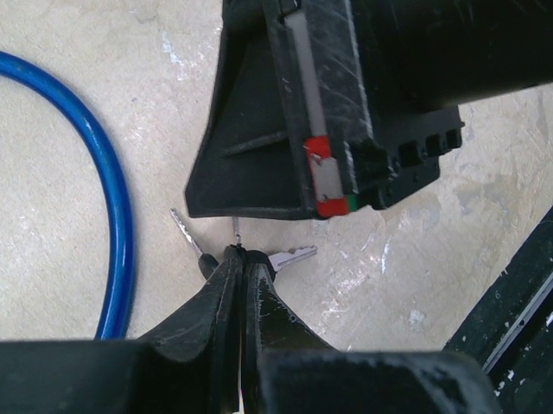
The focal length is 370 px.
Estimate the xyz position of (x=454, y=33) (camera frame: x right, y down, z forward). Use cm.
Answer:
(3.6, -3.5, 7.5)

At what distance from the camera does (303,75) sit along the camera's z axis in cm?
8.4

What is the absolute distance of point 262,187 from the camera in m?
0.131

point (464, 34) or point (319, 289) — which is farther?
point (319, 289)

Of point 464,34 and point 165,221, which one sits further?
point 165,221

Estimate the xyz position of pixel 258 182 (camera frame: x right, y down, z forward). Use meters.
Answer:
(-0.006, -0.009, 0.132)

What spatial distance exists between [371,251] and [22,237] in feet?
0.617

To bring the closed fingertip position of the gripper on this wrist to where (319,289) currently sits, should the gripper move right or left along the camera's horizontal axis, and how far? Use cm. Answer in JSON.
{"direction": "right", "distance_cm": 3.6}

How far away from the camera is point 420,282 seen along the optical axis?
0.219 meters

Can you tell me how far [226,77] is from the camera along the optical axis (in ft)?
0.412

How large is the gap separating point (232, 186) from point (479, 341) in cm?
18.2

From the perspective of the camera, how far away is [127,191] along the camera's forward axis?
0.195 metres

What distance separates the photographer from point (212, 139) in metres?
0.142

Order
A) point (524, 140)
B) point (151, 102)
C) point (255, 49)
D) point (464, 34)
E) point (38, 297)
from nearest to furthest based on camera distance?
point (464, 34) → point (255, 49) → point (38, 297) → point (151, 102) → point (524, 140)

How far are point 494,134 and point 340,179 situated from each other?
20.5cm

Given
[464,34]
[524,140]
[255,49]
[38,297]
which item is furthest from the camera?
[524,140]

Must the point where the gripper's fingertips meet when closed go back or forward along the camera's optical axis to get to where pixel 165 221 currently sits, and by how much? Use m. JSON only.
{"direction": "forward", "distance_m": 0.050}

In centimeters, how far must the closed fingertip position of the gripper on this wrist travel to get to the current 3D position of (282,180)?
4.4

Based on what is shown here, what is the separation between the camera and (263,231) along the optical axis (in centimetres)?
20.6

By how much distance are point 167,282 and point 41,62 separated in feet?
0.450

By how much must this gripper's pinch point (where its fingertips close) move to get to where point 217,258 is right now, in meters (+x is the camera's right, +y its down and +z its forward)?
(-0.019, 0.002, 0.052)

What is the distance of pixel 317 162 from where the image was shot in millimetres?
86

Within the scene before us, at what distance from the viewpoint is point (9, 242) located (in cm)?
18.2

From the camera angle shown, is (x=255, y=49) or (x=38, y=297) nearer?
(x=255, y=49)

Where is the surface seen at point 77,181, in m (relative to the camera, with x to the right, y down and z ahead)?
(-0.105, -0.013, 0.192)

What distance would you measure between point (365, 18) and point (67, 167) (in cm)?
17.3

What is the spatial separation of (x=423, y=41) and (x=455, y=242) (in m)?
0.176
